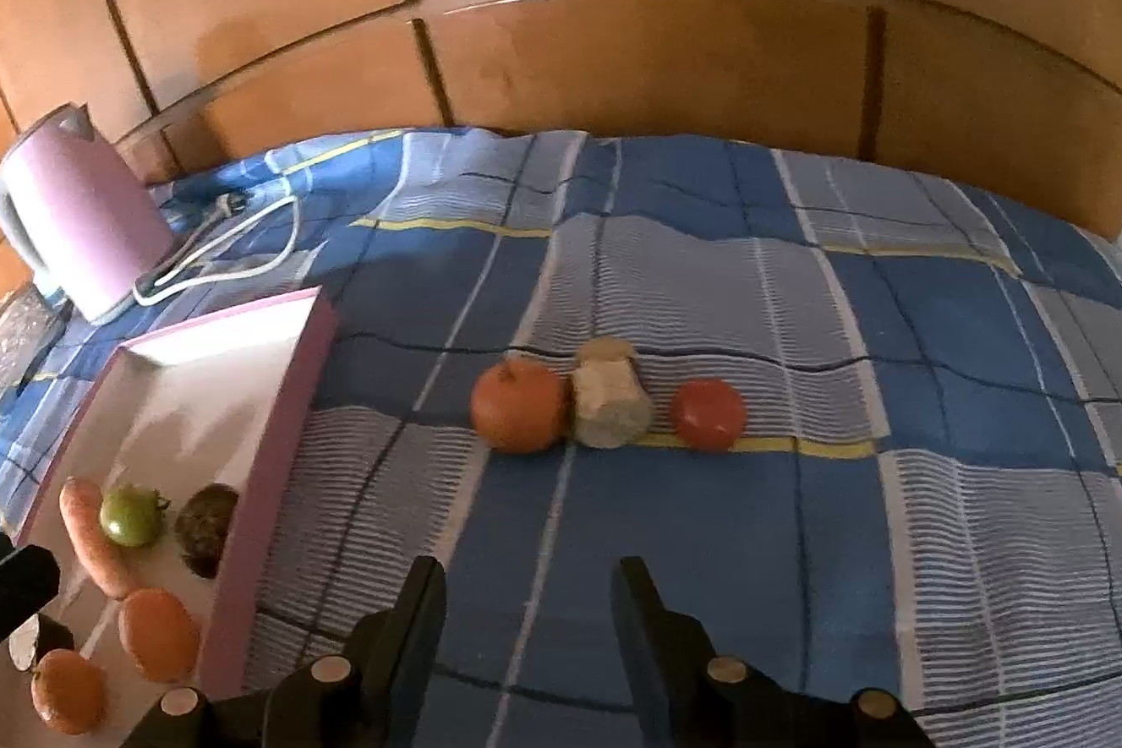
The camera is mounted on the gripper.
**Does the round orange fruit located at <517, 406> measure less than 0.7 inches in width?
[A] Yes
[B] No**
[B]

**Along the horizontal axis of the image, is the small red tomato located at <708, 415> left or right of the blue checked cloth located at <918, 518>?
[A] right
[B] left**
[B]

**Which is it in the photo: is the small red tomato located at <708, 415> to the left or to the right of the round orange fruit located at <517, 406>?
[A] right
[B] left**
[A]

